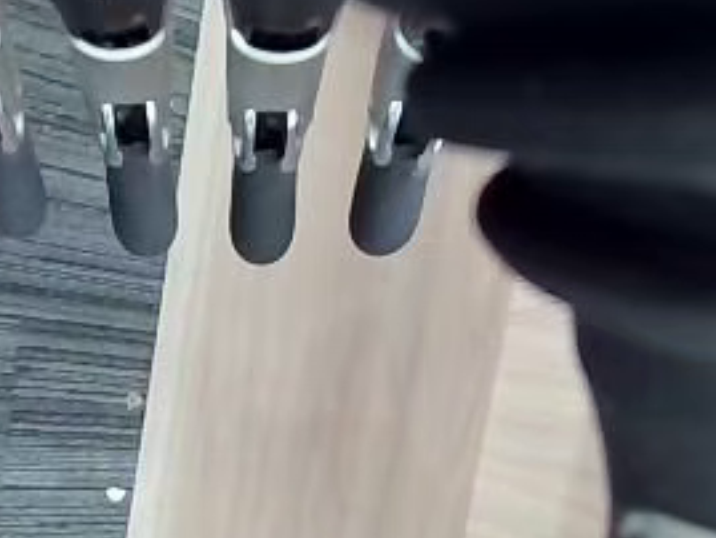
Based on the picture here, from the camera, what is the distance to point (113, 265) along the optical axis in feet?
2.09

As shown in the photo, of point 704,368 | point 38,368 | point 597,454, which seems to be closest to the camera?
point 704,368

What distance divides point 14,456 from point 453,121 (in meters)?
0.62

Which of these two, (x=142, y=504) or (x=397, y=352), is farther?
(x=397, y=352)

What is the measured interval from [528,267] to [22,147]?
0.359 ft

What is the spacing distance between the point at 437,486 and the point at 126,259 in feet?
1.22

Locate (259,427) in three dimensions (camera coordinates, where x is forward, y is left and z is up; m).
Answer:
(0.657, 0.081, -0.131)

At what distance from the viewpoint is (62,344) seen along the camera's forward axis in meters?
0.61

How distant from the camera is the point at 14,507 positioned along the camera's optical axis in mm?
591

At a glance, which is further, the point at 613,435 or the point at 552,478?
the point at 552,478

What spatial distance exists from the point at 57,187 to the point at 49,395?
6.38 inches

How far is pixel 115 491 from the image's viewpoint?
0.65m

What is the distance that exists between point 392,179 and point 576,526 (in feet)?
2.14

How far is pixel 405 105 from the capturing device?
0.214ft

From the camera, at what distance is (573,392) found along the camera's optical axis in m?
0.75

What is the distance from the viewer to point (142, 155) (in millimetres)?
162

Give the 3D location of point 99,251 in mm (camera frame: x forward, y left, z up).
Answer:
(630, 205, 15)

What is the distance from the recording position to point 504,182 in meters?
0.07

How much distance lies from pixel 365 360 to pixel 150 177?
565 millimetres

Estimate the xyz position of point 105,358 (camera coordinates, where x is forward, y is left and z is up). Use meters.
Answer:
(0.635, 0.205, -0.071)

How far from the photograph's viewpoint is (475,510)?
2.642ft

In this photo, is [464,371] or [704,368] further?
[464,371]

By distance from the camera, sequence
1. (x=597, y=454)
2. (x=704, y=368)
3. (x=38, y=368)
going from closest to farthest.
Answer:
(x=704, y=368)
(x=38, y=368)
(x=597, y=454)
